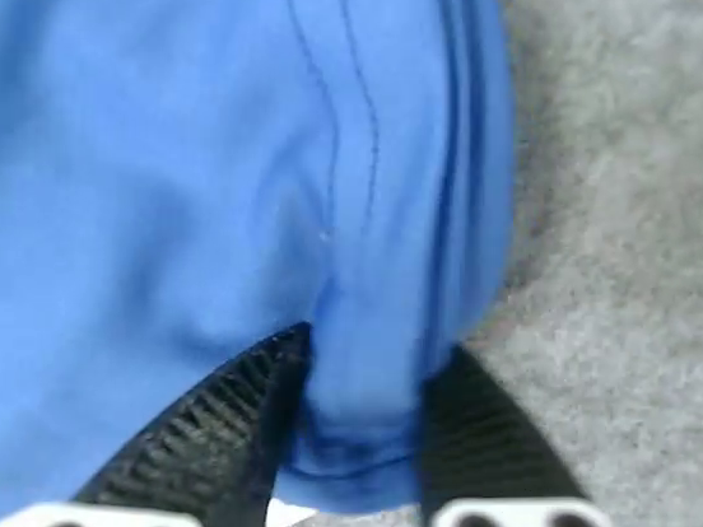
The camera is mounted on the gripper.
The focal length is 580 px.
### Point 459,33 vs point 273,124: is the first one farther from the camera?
No.

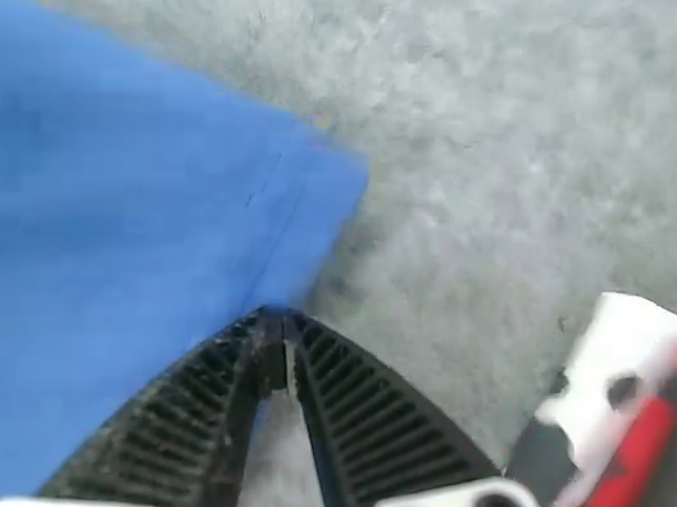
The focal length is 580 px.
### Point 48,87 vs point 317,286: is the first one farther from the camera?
No.

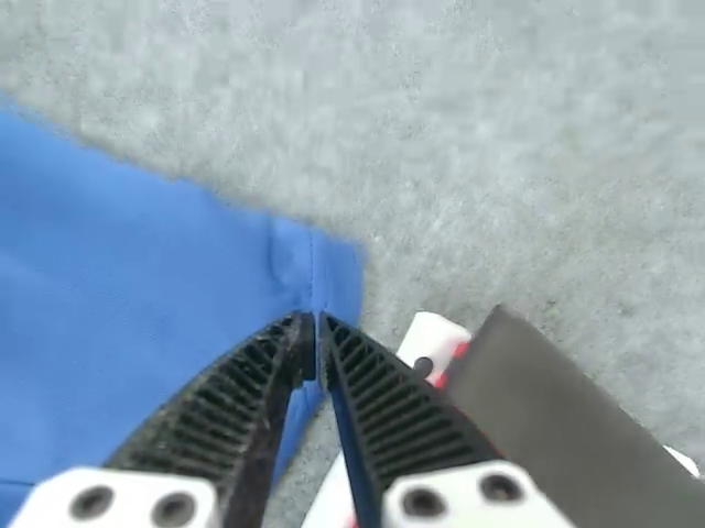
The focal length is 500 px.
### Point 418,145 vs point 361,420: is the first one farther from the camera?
Yes.

